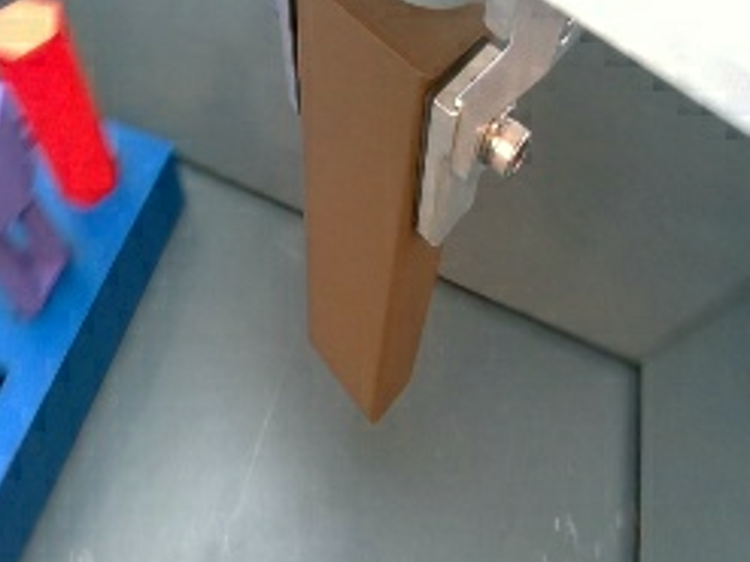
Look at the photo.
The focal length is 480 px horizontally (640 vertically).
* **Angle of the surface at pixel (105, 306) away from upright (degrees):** 1
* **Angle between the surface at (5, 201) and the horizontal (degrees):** 89
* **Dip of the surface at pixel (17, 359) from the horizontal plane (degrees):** 0
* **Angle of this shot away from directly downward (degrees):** 30
